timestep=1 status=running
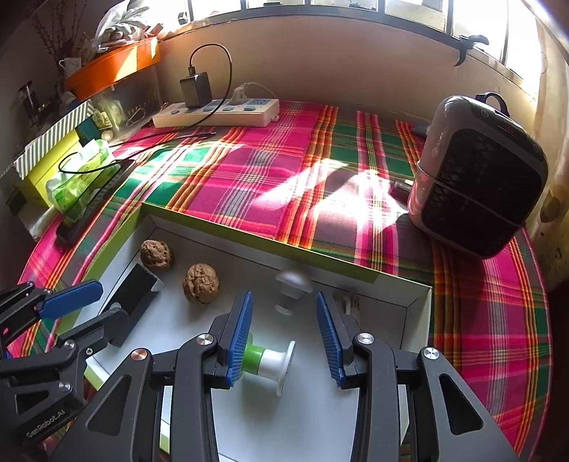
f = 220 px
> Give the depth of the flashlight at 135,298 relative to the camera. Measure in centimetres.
13.2cm
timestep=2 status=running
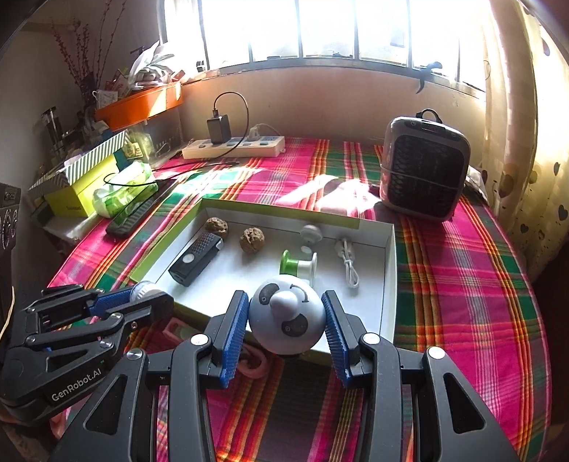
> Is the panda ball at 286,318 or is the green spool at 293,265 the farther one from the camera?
the green spool
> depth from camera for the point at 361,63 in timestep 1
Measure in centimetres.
32.3cm
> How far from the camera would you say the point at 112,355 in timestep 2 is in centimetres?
7.1cm
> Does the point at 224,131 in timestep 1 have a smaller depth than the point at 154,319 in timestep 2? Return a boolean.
false
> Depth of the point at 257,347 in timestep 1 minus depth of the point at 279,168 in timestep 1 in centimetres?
-13.7cm
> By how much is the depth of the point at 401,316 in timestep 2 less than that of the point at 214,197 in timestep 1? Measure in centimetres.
4.5cm
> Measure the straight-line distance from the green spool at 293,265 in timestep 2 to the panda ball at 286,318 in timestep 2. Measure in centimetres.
10.0cm
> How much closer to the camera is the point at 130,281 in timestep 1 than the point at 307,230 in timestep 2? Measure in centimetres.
9.9cm
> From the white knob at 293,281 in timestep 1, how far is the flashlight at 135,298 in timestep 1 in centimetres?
11.6cm
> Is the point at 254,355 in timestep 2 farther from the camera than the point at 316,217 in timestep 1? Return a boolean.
false
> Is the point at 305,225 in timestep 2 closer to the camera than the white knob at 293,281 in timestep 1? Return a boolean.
false
